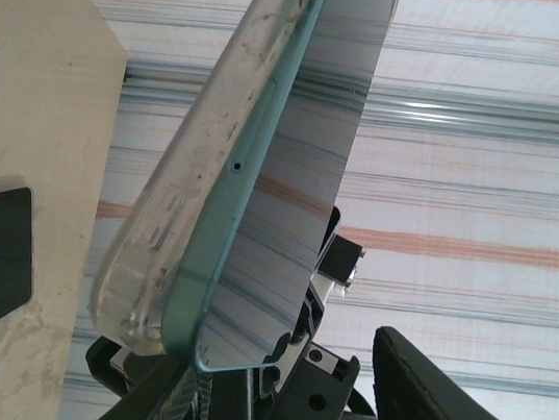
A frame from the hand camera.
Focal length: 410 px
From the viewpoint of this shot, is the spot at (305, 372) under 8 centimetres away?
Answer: No
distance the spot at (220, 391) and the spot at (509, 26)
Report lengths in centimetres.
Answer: 60.2
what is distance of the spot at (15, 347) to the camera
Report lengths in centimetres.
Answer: 50.4
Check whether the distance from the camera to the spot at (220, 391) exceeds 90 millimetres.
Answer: Yes
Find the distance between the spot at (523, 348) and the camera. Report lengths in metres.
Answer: 0.703
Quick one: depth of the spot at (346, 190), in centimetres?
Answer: 75.2
